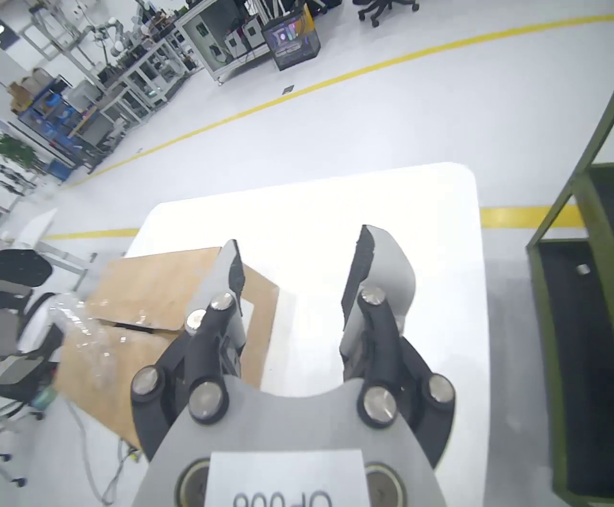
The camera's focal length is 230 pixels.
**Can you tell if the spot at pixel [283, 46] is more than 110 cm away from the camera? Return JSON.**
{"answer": true}

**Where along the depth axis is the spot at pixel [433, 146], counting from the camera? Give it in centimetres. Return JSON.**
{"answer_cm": 117.2}

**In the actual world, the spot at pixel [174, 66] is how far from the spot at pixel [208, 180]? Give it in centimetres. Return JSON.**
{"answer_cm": 382.0}

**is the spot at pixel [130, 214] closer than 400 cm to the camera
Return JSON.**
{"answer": true}

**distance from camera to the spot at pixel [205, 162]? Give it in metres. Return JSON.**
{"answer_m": 2.236}

